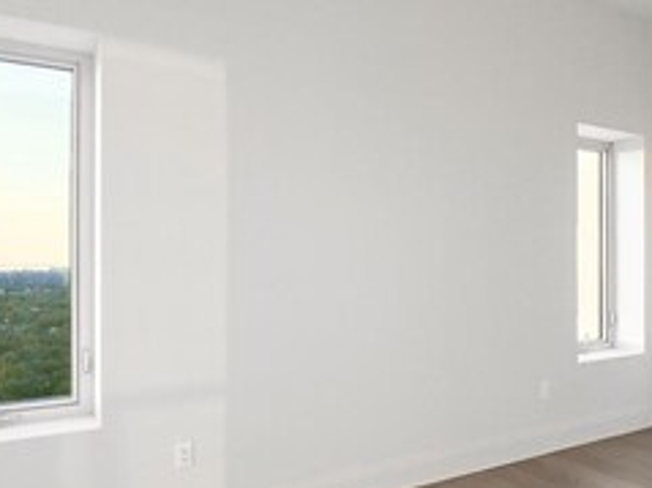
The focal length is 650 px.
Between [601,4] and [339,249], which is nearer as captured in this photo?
[339,249]

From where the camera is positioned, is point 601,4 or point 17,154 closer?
point 17,154

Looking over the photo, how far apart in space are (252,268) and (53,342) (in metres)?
0.81

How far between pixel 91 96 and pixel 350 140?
1.08 meters

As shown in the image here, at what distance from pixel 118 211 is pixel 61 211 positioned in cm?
30

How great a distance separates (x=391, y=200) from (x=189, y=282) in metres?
1.04

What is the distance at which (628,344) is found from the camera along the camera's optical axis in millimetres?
4368

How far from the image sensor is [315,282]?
3316 mm

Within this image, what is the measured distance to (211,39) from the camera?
315 cm

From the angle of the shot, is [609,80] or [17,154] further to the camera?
[609,80]

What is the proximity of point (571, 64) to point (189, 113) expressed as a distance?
238 cm

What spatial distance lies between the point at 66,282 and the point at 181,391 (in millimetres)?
648

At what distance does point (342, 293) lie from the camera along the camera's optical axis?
11.0 ft

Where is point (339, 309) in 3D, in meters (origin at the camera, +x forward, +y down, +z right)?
(3.36, 0.33, 0.12)

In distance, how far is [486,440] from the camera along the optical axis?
3.69 m

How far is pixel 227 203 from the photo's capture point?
315 centimetres

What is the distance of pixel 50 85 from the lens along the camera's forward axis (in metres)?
3.20

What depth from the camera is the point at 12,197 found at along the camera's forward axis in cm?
312

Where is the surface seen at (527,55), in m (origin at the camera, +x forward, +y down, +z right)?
(3.85, -1.17, 1.26)

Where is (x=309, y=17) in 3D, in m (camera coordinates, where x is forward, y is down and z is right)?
(3.31, -1.08, -0.02)

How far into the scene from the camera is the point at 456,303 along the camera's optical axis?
11.9 feet
